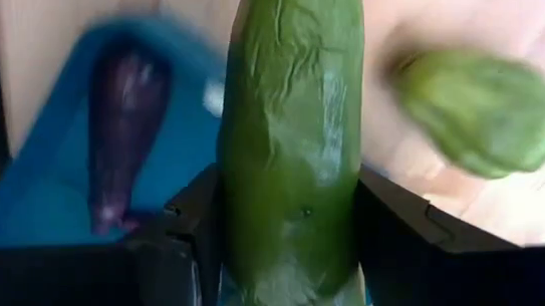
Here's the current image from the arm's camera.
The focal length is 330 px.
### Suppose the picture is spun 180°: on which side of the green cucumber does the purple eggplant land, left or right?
right

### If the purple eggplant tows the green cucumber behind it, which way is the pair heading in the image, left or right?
left

